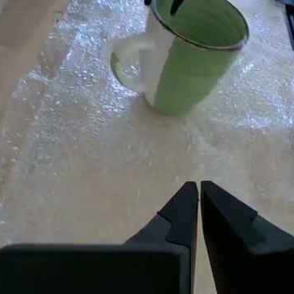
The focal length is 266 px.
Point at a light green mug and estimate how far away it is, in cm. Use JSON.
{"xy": [189, 52], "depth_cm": 20.0}
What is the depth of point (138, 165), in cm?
25.0
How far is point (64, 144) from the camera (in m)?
0.246
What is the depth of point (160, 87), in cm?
24.1
